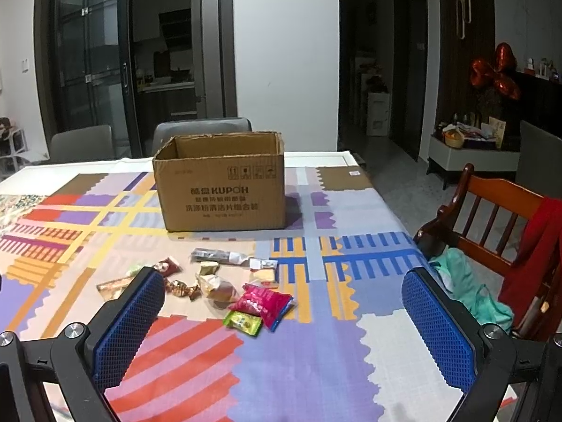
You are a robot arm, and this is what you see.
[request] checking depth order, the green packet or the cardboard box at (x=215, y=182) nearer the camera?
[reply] green packet
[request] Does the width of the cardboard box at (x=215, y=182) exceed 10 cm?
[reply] yes
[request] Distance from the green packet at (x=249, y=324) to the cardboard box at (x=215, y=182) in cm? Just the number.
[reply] 25
